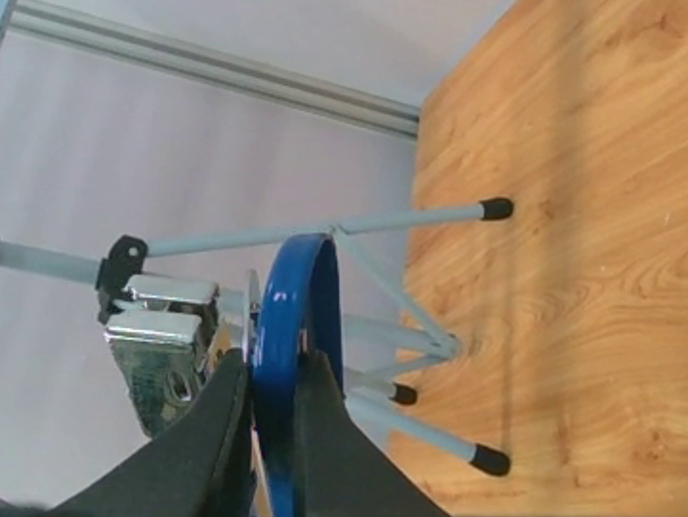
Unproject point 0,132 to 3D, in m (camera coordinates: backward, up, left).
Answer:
(-0.880, 0.137, 0.376)

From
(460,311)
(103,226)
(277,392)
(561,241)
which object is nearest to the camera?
(277,392)

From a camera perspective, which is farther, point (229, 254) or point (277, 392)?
point (229, 254)

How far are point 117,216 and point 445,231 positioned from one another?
356mm

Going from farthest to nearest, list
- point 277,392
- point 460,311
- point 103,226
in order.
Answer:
point 103,226
point 460,311
point 277,392

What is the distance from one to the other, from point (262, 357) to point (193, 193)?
32.05 inches

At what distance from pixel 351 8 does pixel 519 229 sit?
0.316 meters

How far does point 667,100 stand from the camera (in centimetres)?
52.3

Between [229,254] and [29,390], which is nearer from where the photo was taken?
[29,390]

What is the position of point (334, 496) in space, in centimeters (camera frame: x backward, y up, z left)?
(-8.1, -2.4, 0.1)

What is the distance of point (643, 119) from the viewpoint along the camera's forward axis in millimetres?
542

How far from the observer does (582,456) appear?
0.523 metres

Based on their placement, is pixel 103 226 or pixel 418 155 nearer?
pixel 103 226

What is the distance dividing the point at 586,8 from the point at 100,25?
1.779 feet

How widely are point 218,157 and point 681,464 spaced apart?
0.638 metres

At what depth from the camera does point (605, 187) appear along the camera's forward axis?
22.40 inches

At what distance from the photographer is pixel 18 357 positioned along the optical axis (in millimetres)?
814

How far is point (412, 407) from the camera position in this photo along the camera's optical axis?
799 mm

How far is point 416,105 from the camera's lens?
0.998 metres

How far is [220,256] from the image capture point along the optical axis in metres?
0.901

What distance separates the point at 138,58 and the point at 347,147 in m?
0.266

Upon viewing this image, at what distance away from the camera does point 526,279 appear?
0.641 meters

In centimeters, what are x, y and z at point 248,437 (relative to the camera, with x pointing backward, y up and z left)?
(-10.2, -2.2, 1.2)
